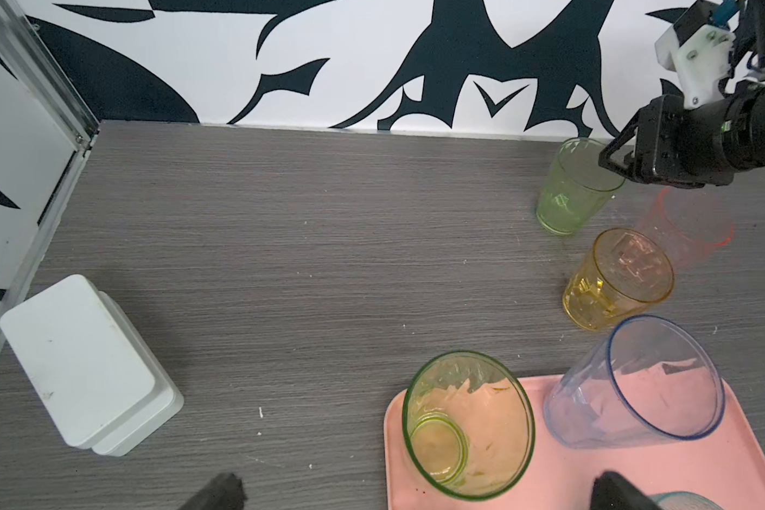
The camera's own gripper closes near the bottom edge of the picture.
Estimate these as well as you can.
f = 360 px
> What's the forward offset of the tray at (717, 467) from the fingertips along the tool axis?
Counting only the direction the gripper points, the tray at (717, 467) is ahead of the jaw tips by 19 cm.
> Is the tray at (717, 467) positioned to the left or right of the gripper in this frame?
The side of the gripper that the tray at (717, 467) is on is the right.
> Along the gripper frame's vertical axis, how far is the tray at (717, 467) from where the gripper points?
The gripper's vertical error to the tray at (717, 467), expressed in its own frame, is 23 cm down.
